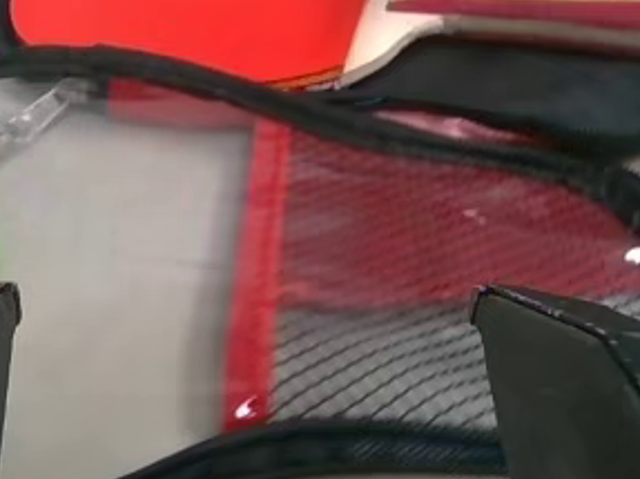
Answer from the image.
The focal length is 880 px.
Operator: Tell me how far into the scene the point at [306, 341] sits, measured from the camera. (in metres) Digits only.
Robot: 0.220
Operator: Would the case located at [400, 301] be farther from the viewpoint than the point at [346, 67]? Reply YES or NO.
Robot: NO
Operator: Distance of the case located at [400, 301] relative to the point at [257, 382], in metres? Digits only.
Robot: 0.045
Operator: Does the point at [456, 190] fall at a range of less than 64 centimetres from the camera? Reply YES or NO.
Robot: YES
